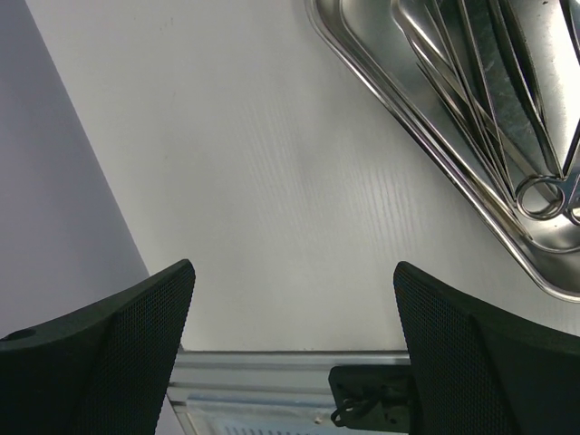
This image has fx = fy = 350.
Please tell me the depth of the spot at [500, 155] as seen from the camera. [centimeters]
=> approximately 21 centimeters
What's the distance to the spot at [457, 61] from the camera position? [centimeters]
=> approximately 20 centimeters
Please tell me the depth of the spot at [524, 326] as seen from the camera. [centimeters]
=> approximately 8 centimeters
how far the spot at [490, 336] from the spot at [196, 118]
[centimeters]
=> approximately 25 centimeters
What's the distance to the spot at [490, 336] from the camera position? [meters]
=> approximately 0.08 meters
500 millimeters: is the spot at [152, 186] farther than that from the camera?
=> nope
